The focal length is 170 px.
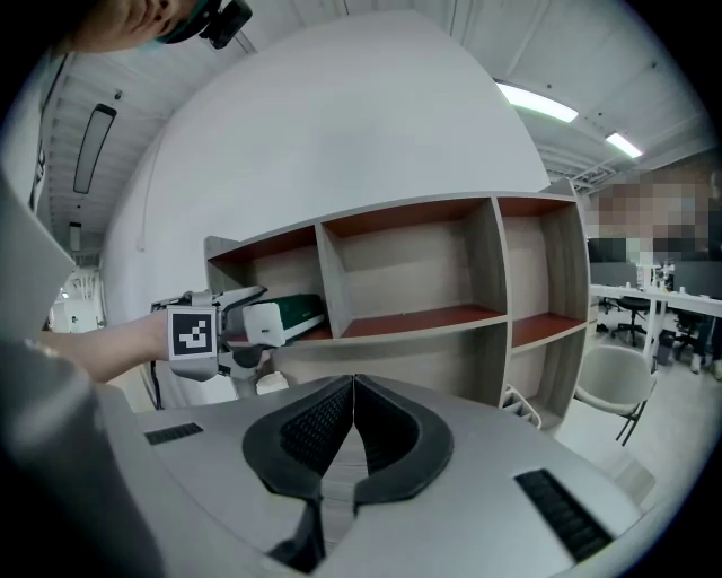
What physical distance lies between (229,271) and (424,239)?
52.2 cm

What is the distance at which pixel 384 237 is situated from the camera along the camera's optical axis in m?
0.397

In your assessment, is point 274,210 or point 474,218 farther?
point 274,210

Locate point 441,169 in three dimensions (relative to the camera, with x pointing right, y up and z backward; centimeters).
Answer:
(20.4, 30.1, -35.6)

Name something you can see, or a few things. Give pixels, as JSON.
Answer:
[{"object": "smooth grey housing", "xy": [508, 453]}]

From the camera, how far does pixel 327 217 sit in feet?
0.947

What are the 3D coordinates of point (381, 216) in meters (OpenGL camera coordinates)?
(0.039, 0.136, -0.304)

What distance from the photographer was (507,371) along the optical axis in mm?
252

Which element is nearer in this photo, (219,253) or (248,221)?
(219,253)

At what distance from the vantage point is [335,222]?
304 millimetres

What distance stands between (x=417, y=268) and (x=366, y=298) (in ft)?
0.478

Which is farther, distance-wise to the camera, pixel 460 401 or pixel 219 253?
pixel 219 253

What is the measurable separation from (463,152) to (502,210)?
0.195 metres

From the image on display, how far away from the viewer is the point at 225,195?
0.454 meters

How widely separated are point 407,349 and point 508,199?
40.1 cm

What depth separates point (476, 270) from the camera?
33.9 centimetres

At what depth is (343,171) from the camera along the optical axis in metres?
0.392

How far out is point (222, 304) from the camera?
0.660 ft
